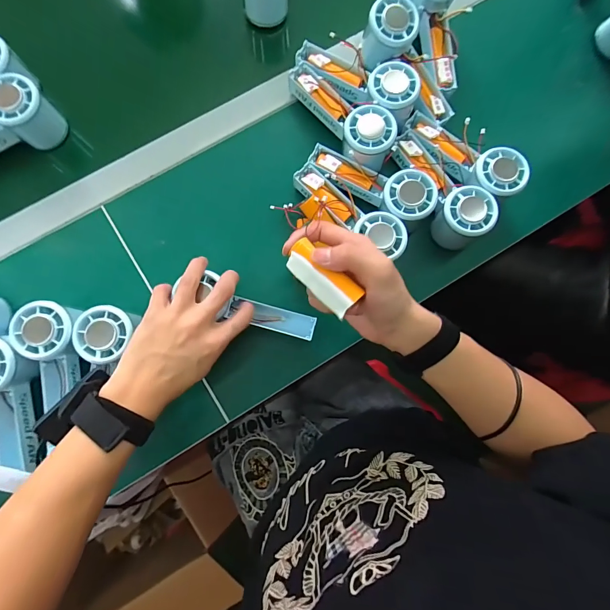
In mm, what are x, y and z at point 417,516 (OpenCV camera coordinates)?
(90, 168, 279)

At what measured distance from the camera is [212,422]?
0.409 m

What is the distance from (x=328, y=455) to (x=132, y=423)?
21.3 centimetres

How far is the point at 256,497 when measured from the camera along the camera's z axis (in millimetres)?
444

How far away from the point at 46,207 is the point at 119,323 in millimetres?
192

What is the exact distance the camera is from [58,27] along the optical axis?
714 mm

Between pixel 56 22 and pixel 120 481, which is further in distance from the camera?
pixel 56 22

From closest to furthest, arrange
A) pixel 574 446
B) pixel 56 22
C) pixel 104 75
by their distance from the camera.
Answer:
pixel 574 446, pixel 56 22, pixel 104 75

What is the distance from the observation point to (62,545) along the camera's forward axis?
0.243 meters

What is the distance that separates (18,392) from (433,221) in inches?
19.55

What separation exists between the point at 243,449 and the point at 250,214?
1.022 feet

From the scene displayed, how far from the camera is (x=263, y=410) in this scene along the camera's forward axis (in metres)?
0.488

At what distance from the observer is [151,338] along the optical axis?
0.313m

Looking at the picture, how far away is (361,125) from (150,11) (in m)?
0.759

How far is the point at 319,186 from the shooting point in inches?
15.83

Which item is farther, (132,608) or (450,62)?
(132,608)

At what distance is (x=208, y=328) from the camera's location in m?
0.327

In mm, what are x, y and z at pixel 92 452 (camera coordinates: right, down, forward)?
(-162, 113, 266)

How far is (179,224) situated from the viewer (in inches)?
16.93

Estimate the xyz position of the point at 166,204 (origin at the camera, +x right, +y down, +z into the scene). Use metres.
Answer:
(-0.168, -0.122, 0.426)

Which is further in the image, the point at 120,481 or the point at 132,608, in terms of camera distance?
the point at 132,608

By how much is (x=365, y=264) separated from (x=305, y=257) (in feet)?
0.164

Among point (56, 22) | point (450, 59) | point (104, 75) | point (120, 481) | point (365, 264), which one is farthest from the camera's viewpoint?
point (104, 75)
